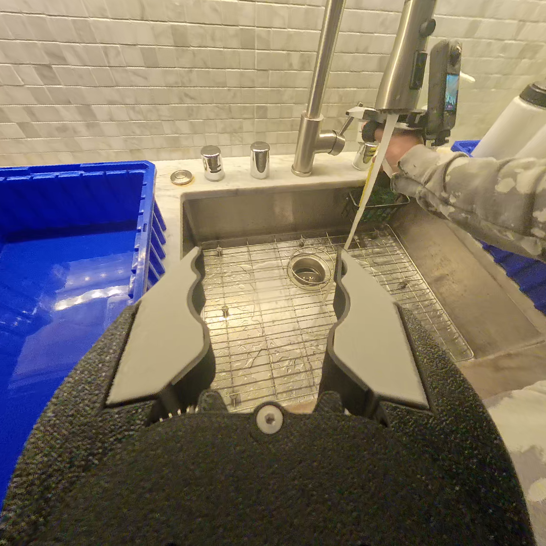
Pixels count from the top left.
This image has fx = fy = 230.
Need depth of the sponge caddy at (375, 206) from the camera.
55.1 centimetres

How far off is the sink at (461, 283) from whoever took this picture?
50.4 centimetres

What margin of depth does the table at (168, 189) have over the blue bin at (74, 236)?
8.9 centimetres

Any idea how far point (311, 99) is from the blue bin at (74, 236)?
48.7 centimetres

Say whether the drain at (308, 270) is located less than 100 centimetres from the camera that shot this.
yes

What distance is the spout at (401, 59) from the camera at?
22.5 centimetres

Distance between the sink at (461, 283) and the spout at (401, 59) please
46.4 centimetres

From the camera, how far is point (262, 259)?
61.1 centimetres

